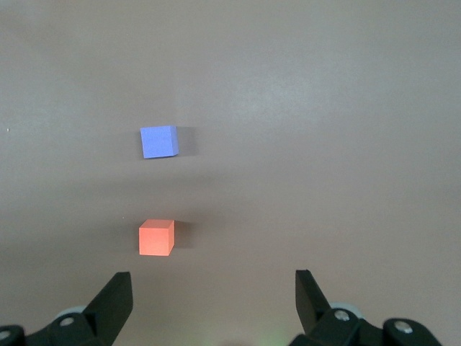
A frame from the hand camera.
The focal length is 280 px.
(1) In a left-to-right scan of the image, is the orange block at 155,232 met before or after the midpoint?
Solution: Before
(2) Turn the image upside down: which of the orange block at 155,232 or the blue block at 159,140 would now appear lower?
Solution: The blue block
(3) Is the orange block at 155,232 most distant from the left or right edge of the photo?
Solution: Right
